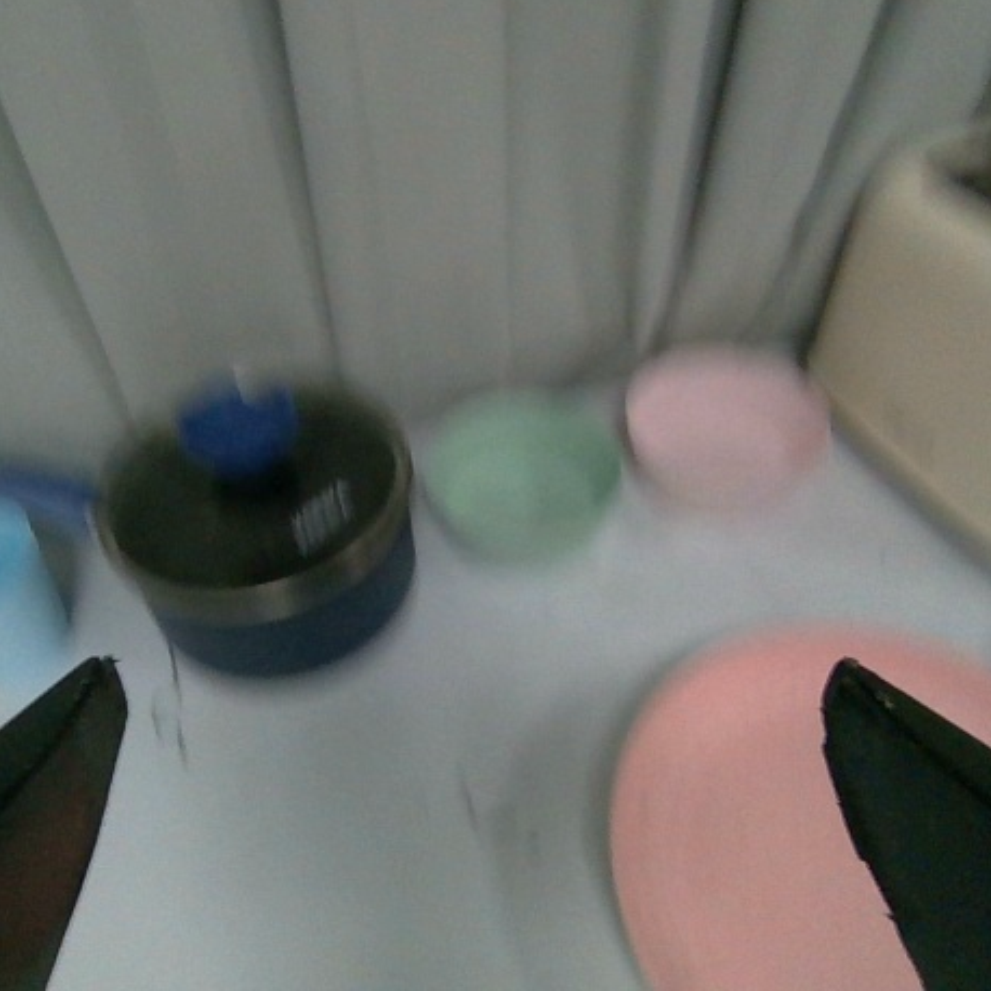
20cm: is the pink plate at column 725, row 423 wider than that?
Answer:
no
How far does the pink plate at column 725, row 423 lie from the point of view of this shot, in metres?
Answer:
around 0.561m
